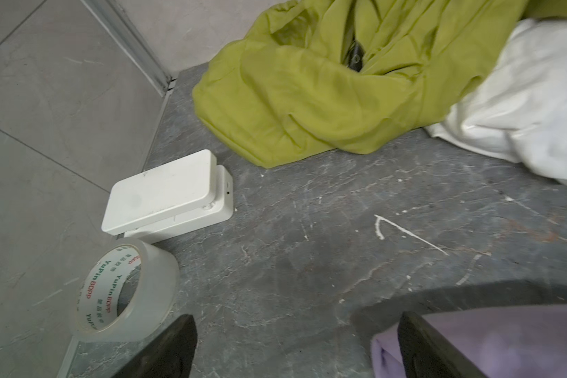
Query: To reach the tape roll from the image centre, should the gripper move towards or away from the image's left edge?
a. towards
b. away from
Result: a
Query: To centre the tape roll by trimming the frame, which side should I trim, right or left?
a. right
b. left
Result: a
